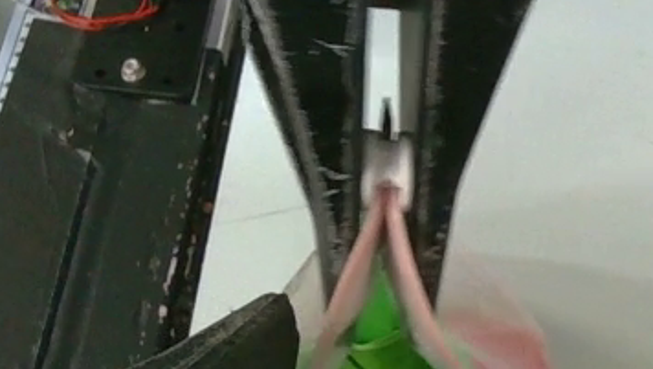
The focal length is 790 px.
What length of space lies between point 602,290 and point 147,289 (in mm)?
269

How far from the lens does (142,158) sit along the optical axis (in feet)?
1.685

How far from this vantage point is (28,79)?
0.535 meters

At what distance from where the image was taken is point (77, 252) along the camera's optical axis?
0.490 meters

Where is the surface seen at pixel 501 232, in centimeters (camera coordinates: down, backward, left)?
(3.0, -48.8, -11.0)

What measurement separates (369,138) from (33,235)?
0.385 m

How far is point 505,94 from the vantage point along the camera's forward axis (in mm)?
528

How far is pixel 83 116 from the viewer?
0.524 meters

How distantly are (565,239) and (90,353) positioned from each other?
282 mm

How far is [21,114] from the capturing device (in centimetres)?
52.5

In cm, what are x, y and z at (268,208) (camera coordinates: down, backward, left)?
(1.5, -50.1, 3.2)

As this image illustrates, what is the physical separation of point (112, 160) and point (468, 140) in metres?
0.399

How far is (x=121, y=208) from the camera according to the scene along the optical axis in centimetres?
50.1

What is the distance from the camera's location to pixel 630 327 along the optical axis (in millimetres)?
457

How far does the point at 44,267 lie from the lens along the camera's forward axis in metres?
0.486

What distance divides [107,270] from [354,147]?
0.367m

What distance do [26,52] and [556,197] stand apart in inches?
13.50

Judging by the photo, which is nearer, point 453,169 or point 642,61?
point 453,169

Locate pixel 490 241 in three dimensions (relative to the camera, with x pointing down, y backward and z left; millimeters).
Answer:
(35, -485, -103)
